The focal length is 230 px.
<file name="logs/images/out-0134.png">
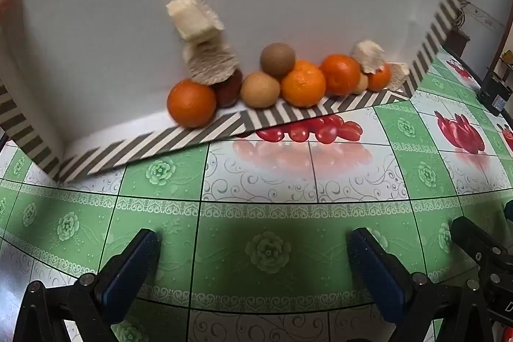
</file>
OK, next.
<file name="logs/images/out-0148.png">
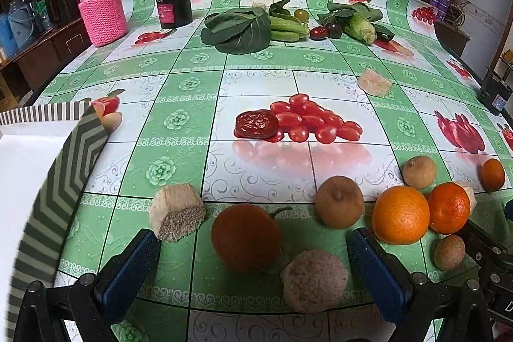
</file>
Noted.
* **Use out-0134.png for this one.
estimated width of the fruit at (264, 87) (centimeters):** 2.6
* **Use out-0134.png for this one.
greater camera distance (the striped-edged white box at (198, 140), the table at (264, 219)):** striped-edged white box
